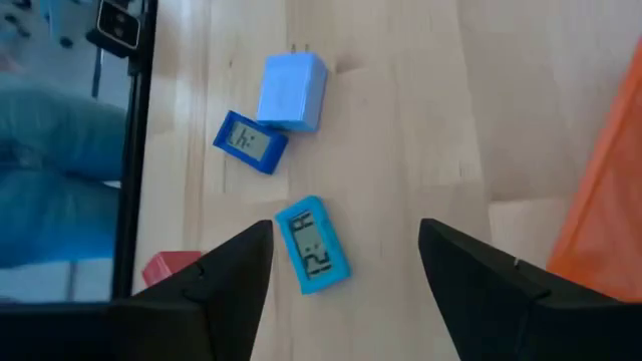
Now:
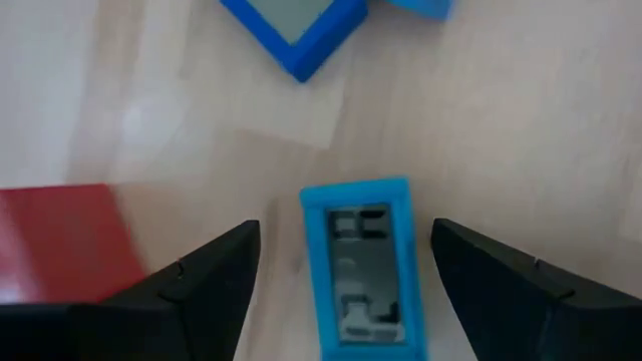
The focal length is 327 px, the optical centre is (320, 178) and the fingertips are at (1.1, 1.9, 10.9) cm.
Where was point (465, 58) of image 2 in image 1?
[331, 144]
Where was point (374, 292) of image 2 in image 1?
[315, 250]
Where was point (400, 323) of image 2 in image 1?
[330, 260]
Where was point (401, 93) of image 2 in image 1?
[311, 167]
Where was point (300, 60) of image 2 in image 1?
[264, 166]
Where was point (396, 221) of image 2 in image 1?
[315, 215]
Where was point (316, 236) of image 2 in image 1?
[286, 233]
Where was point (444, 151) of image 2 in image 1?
[332, 183]
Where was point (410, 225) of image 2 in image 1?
[321, 215]
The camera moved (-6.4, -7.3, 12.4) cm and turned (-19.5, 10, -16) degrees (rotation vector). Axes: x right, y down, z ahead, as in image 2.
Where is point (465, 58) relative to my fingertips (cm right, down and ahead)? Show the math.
Match in image 1: (331, 144)
Lens distortion: small
Corrected for the turn = (331, 144) rotated by (19.5, -10, 16) degrees = (299, 20)
Shift in x = 299 - 465 = -166 px
Pixels from centre = 299 - 320 = -21 px
Depth = (focal length · move right - pixels from centre · move ahead) / shift = (327 · (-6.4) - (-21) · 12.4) / (-166) = (-2092.8 - (-260.4)) / (-166) = -1832.4 / (-166) = 11.0 cm
Right of the camera = (x - centre x) · depth / focal length = (465 - 320) · 11.0 / 327 = 4.9 cm
Down from the camera = (y - centre y) · depth / focal length = (58 - 178) · 11.0 / 327 = -4.0 cm
From the fingertips = (right, down, depth) - fingertips = (4.9, -4.0, 11.0) - (1.1, 1.9, 10.9) = (3.8, -5.9, 0.1) cm
Between the fingers? no
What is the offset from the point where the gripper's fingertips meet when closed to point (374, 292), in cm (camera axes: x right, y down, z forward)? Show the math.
Match in image 1: (315, 250)
Lens distortion: small
Corrected for the turn = (315, 250) rotated by (19.5, -10, 16) degrees = (254, 127)
Shift in y = 127 - 292 = -165 px
Pixels from centre = 127 - 178 = -51 px
Depth = (focal length · move down - pixels from centre · move ahead) / shift = (327 · (-7.3) - (-51) · 12.4) / (-165) = (-2387.1 - (-632.4)) / (-165) = -1754.7 / (-165) = 10.6 cm
Right of the camera = (x - centre x) · depth / focal length = (374 - 320) · 10.6 / 327 = 1.8 cm
Down from the camera = (y - centre y) · depth / focal length = (292 - 178) · 10.6 / 327 = 3.7 cm
From the fingertips = (right, down, depth) - fingertips = (1.8, 3.7, 10.6) - (1.1, 1.9, 10.9) = (0.7, 1.8, -0.3) cm
Between the fingers? maybe
